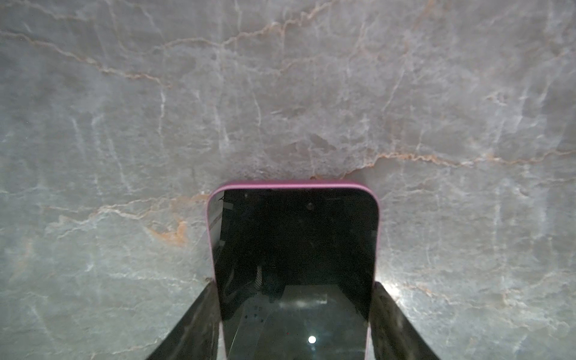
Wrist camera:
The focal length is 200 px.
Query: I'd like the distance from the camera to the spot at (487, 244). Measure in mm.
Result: Approximately 96 mm.
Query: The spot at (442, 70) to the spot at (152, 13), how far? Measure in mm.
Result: approx 113 mm
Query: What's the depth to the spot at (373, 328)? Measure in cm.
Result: 8.3 cm, roughly.
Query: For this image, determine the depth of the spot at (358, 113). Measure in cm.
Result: That's 8.3 cm.
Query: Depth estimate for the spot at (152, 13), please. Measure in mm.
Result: Maybe 75 mm.
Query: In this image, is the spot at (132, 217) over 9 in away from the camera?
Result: No.
